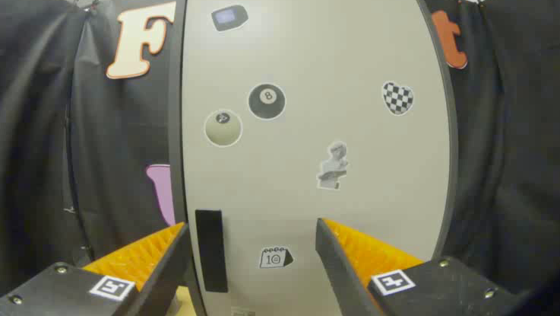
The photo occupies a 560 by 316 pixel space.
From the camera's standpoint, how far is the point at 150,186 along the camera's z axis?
670mm

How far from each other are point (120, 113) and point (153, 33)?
0.315 metres

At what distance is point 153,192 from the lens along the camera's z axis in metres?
0.671

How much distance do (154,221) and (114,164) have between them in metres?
0.242

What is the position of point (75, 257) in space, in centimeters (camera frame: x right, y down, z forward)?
(-71.9, 46.4, 60.9)

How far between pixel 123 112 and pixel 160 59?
225 millimetres

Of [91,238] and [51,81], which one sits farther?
[91,238]

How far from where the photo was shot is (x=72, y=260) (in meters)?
0.584

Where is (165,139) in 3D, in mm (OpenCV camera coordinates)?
(-326, -53, 656)

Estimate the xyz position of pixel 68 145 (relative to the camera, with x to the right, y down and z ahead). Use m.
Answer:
(-0.720, -0.018, 0.627)

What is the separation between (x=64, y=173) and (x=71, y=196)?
9.5 cm

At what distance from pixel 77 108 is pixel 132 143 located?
281mm

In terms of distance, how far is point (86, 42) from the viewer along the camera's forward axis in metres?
0.620

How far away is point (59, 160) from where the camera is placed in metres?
0.598

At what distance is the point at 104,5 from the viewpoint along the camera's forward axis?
612 mm

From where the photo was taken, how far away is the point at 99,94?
63.8 cm

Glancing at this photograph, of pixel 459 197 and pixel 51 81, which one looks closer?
pixel 51 81

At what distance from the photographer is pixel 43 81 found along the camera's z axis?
491mm

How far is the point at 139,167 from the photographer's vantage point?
664 mm

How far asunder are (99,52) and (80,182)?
0.534m
